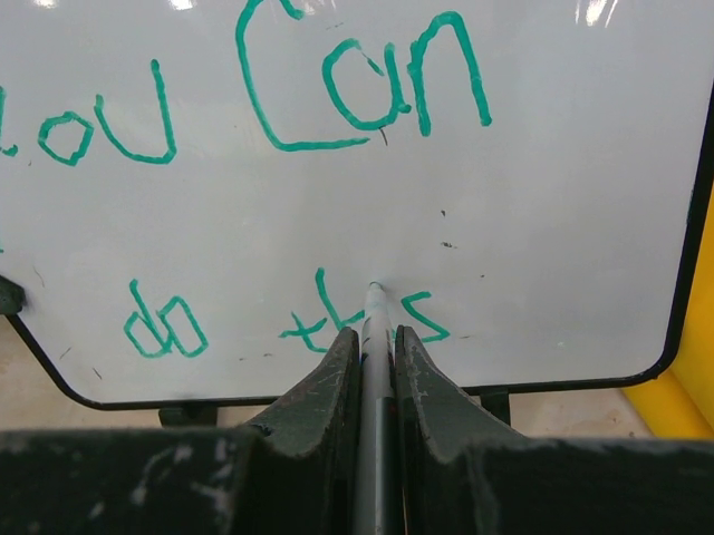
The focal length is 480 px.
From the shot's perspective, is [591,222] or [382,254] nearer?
[591,222]

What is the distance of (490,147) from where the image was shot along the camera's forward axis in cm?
16.1

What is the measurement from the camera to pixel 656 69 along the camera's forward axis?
140 millimetres

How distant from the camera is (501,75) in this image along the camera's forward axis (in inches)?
5.86

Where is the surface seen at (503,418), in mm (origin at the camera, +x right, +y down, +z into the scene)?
(70, 72, 224)

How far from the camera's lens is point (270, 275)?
0.672ft

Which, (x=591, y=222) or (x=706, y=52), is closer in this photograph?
(x=706, y=52)

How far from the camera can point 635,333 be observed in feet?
0.631

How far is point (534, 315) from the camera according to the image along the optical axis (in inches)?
7.69

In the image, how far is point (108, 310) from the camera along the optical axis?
0.230 metres

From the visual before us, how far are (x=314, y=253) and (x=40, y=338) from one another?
0.152 meters

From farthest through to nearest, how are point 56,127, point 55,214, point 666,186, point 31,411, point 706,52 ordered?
1. point 31,411
2. point 55,214
3. point 56,127
4. point 666,186
5. point 706,52

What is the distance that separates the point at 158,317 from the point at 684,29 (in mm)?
228

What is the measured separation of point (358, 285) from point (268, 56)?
0.092 meters

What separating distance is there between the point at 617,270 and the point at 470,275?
0.186ft

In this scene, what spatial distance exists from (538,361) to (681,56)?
0.421 ft

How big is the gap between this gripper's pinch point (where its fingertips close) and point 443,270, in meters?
0.054

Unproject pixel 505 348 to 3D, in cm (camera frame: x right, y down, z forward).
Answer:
(6.5, 3.5, 20.7)

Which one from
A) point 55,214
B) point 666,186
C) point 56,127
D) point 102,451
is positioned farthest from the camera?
point 55,214

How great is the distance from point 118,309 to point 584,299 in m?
0.204

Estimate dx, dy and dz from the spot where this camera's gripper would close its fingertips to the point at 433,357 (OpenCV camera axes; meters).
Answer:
(0.027, 0.019, 0.066)

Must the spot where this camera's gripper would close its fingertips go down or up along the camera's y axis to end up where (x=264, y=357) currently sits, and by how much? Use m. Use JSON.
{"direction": "down", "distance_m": 0.021}

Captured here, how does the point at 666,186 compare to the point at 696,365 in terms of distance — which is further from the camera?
the point at 696,365

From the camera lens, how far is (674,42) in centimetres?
13.6

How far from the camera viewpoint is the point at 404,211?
179mm

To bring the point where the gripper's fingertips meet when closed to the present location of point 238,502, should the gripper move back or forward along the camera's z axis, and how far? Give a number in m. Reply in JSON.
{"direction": "back", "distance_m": 0.111}

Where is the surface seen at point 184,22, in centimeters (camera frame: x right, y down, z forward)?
(-5.4, -7.8, 15.7)
